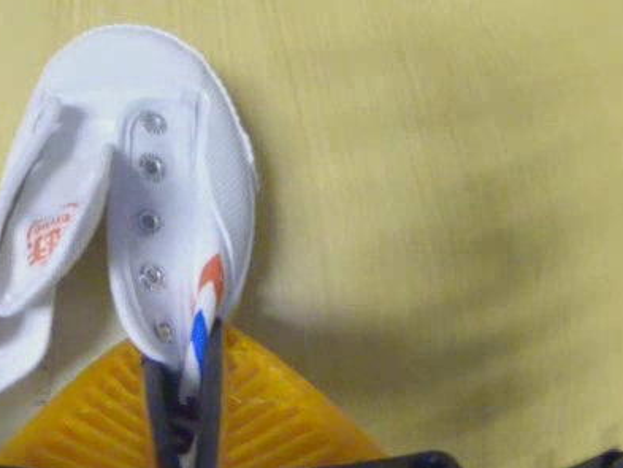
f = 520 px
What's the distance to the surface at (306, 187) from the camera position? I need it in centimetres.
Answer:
Its depth is about 24.5 cm.
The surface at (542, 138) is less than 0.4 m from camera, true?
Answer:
Yep.
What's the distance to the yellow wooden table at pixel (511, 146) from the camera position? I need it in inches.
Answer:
That's 9.9 in.
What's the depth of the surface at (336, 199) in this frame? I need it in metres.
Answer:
Roughly 0.245 m from the viewpoint.
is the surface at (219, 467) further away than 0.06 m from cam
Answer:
Yep.
